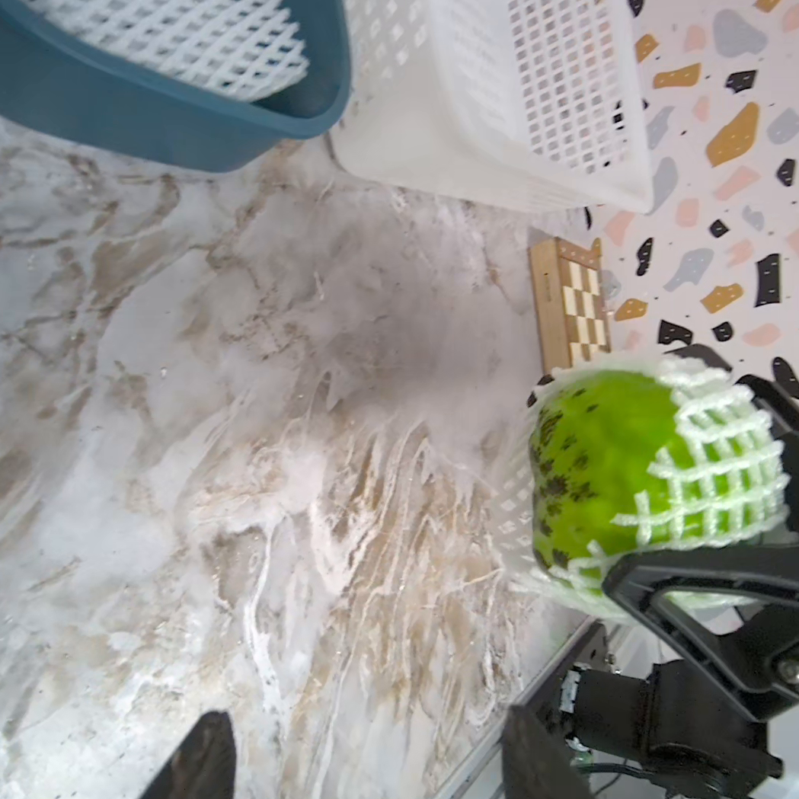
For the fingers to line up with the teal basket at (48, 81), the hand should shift 9.9 centimetres to the left.
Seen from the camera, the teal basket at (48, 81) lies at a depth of 15.7 centimetres.
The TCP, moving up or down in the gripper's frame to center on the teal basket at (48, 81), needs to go 11.0 centimetres up.
